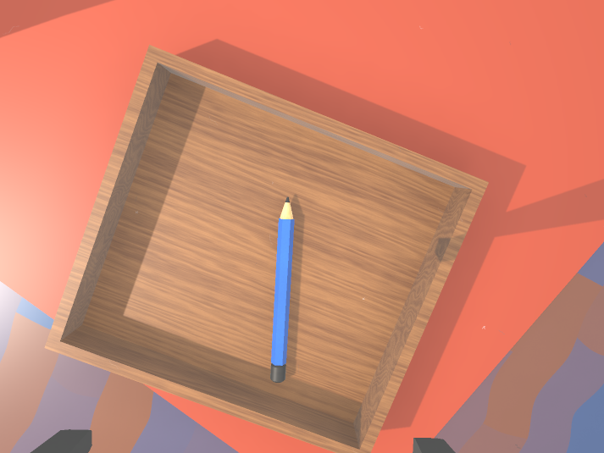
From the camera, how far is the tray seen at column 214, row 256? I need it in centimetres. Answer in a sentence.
I'd say 23.9 cm.
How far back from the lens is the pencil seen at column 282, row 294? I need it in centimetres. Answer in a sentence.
It's about 23.4 cm away.
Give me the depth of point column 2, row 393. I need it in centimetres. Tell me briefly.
Depth: 24.9 cm.
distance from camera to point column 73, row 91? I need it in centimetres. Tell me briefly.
About 23.1 cm.
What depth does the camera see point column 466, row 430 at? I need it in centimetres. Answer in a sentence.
It's 25.7 cm away.
